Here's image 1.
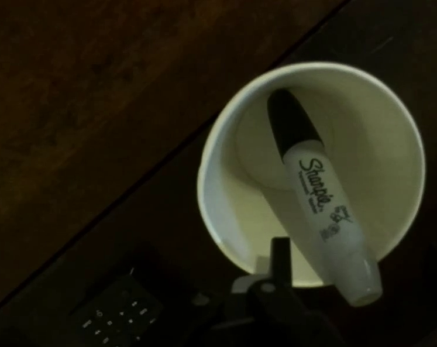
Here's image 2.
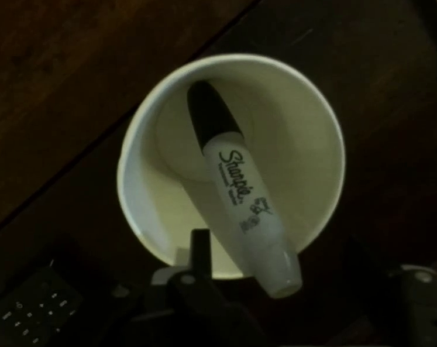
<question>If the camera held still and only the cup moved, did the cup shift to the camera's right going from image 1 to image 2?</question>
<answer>no</answer>
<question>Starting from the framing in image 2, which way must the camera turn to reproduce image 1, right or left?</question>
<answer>left</answer>
